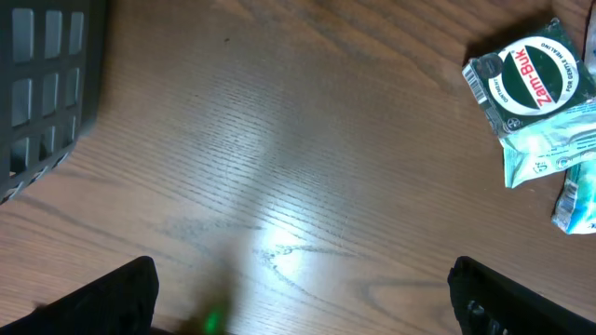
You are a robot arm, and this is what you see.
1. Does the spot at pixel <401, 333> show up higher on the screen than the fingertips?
no
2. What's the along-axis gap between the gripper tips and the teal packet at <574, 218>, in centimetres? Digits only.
14.8
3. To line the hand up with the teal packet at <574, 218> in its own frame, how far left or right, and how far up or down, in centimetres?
24.3 right and 8.4 down
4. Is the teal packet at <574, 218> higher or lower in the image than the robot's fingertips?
higher
